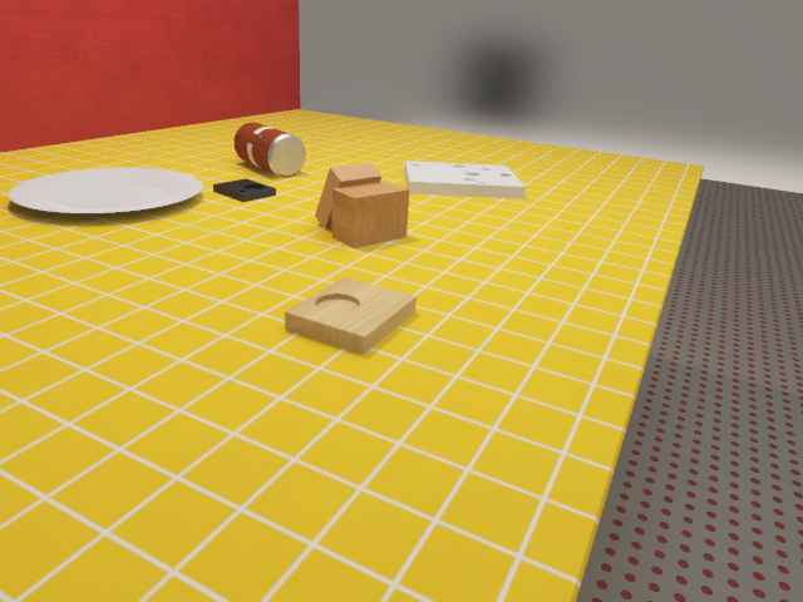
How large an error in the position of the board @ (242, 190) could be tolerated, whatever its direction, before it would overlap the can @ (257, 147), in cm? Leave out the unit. 5.1
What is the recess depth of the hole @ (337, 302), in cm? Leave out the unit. 0.5
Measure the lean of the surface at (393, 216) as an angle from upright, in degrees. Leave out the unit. 0
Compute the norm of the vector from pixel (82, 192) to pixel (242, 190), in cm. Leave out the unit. 20.3
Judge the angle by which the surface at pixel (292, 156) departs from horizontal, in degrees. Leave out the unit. 90
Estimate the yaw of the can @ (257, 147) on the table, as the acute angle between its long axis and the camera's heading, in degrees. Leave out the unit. 41
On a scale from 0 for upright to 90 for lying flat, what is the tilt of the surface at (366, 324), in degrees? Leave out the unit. 89
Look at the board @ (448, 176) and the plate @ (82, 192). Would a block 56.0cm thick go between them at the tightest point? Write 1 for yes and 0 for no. 0
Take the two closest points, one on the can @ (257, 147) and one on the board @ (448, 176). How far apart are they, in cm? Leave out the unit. 15.9
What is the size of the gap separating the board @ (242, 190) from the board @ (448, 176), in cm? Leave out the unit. 19.1
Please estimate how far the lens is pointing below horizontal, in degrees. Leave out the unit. 25
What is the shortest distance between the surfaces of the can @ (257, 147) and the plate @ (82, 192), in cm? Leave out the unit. 11.3
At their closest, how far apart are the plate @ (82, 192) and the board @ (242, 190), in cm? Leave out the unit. 1.6
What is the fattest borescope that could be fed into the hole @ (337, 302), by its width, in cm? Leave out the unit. 3.7
